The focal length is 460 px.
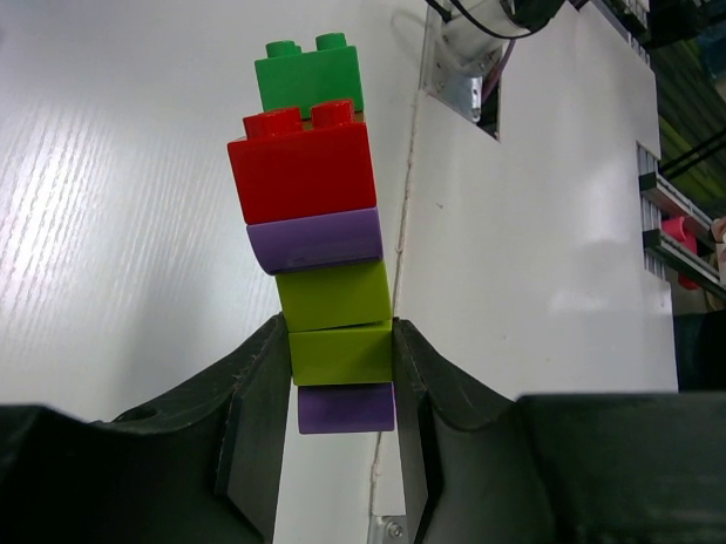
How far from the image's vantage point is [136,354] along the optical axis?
0.933ft

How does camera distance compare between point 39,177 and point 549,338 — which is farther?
point 549,338

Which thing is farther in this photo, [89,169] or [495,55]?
[495,55]

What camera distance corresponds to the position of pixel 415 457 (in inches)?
3.40

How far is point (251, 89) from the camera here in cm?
36.6

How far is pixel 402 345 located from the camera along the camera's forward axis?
0.118m

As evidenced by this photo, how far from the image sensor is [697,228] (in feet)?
2.889

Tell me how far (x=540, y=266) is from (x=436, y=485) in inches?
21.04

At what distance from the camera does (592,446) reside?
3.1 cm

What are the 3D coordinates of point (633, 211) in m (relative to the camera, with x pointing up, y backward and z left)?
(0.100, -0.751, -0.446)

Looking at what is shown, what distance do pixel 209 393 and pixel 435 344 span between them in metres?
0.361

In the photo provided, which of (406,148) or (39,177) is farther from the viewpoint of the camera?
(406,148)

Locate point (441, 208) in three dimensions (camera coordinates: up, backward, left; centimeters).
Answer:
(6.5, -47.0, -8.0)

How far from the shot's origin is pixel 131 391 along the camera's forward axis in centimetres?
27.9

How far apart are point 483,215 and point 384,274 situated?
40.5 cm

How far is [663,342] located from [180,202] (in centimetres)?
75.3

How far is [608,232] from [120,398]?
670mm

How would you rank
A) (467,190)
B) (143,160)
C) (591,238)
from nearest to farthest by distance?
(143,160)
(467,190)
(591,238)

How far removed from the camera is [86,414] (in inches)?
10.36

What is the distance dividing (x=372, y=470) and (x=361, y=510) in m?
0.030

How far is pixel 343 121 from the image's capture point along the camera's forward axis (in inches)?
4.10

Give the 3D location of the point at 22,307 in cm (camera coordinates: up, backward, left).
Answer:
(-2.0, -25.4, 19.0)

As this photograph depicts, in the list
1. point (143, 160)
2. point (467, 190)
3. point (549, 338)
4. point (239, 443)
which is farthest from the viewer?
point (549, 338)
